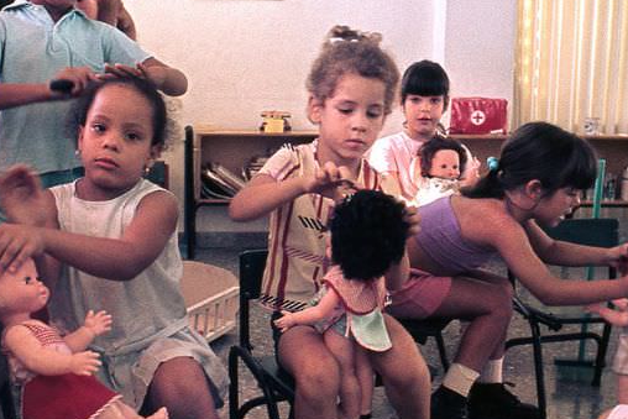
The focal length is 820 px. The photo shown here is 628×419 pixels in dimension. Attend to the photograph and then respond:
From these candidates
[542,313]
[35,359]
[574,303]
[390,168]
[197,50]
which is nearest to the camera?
[35,359]

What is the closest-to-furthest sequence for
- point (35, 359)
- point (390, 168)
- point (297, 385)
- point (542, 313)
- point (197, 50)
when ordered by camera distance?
1. point (35, 359)
2. point (297, 385)
3. point (542, 313)
4. point (390, 168)
5. point (197, 50)

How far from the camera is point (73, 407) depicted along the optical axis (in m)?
1.28

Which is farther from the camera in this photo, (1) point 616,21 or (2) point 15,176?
(1) point 616,21

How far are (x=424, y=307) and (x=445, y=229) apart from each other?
229 mm

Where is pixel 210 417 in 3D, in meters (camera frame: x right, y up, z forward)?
(-0.19, -0.39, 1.51)

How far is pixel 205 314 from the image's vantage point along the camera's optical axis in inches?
133

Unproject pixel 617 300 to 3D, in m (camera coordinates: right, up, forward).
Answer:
(0.75, -0.23, 2.04)

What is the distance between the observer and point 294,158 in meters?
2.00

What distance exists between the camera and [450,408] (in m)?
2.42

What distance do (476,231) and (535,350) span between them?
53 cm

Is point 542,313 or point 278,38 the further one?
point 278,38

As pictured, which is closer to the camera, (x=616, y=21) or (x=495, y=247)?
(x=495, y=247)

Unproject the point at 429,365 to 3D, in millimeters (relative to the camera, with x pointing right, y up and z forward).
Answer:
(455, -615, 3225)

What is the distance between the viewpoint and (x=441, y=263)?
239cm

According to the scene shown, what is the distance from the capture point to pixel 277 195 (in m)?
1.80

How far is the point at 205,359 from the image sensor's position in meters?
1.59

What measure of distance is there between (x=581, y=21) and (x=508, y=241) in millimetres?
4292

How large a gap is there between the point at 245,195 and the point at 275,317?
35cm

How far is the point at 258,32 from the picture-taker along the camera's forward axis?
5.77 metres

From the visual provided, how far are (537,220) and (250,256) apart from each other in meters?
0.83

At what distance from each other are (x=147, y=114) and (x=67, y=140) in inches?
19.8

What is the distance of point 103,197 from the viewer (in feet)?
5.21
